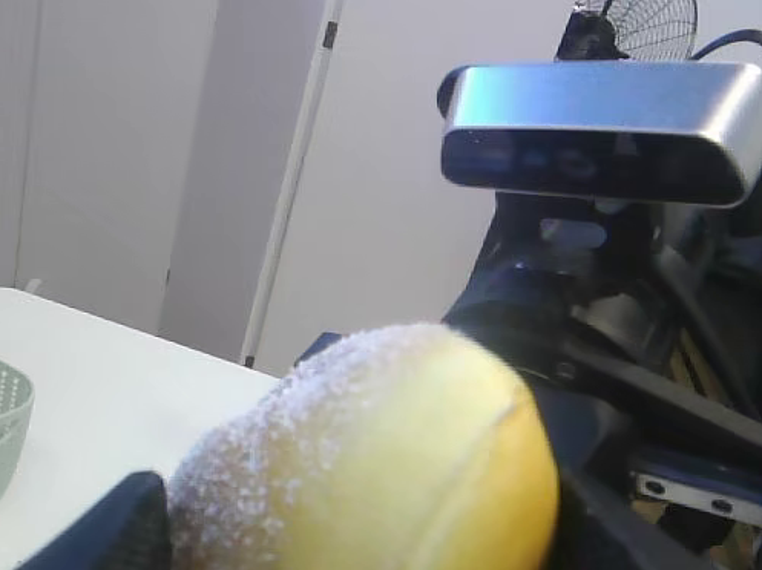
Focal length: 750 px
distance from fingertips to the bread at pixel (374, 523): 2.8 cm
